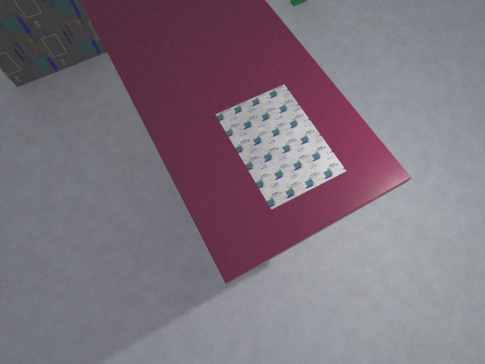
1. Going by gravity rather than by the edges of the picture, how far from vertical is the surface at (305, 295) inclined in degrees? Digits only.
90
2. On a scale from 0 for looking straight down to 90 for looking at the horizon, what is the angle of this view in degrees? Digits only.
23
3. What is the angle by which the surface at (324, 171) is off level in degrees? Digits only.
0
